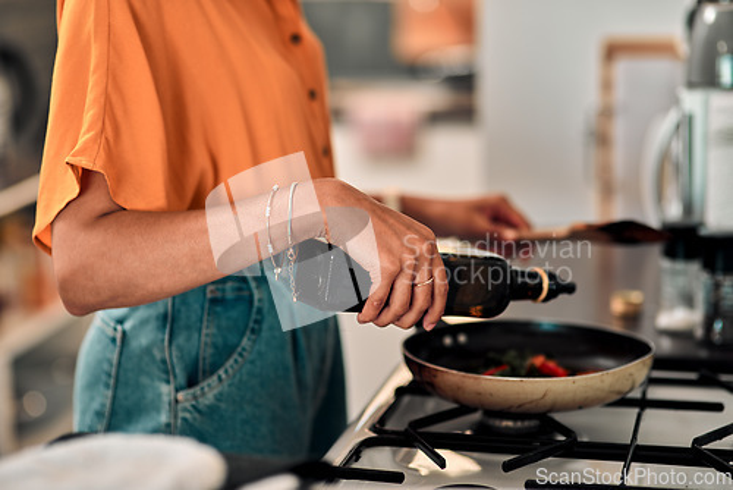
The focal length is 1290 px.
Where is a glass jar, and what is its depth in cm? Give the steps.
Location: (680, 280)
Endpoints: (678, 332), (683, 223)
Size in pixels = √((683 − 678)² + (332 − 223)²) = 109 px
Actual size ≈ 13.2 cm
Depth = focal length × actual size ÷ size in pixels = 1290 × 13.2 ÷ 109 = 156.2 cm
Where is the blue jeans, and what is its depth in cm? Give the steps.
Location: (213, 373)
Endpoints: (78, 361), (342, 388)
Size in pixels = √((342 − 78)² + (388 − 361)²) = 265 px
Actual size ≈ 28.3 cm
Depth = focal length × actual size ÷ size in pixels = 1290 × 28.3 ÷ 265 = 137.8 cm
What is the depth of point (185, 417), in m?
1.360
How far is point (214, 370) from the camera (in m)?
1.373
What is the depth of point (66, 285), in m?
1.199
